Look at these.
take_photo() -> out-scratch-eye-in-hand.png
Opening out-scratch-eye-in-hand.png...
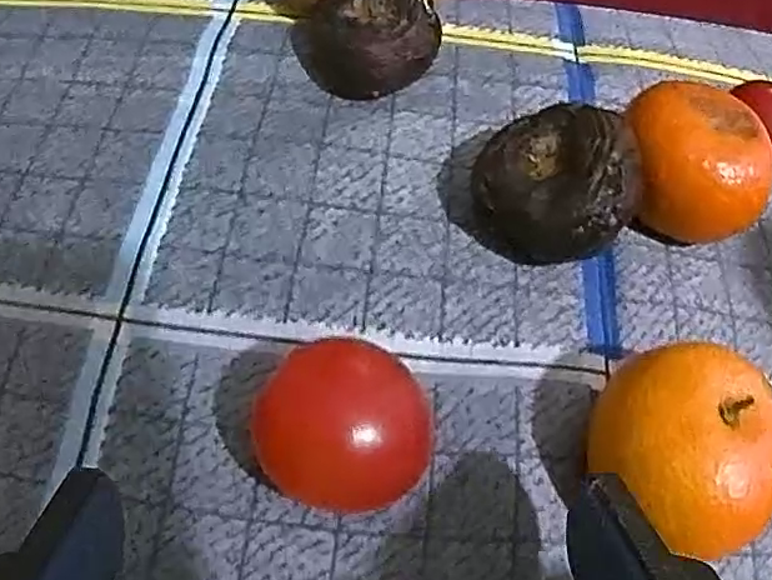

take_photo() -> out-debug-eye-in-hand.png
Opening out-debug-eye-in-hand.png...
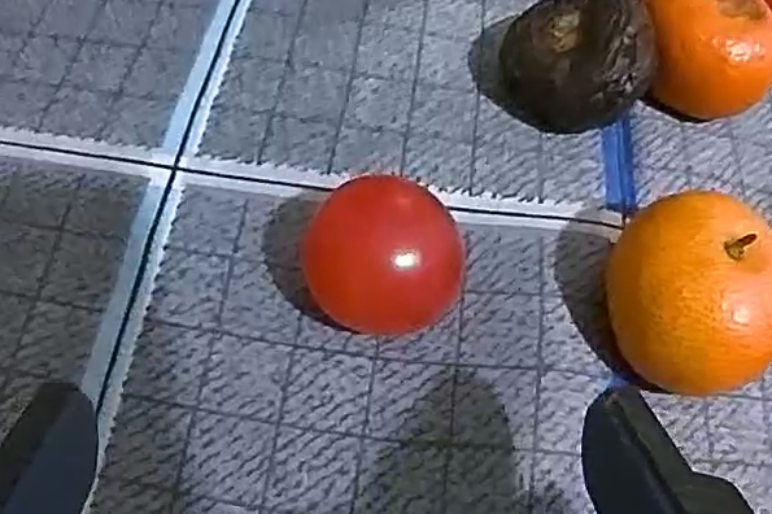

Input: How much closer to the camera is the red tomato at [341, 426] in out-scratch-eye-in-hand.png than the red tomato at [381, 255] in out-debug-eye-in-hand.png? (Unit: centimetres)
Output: 2.0
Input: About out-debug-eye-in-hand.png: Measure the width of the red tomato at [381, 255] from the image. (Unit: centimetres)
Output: 3.1
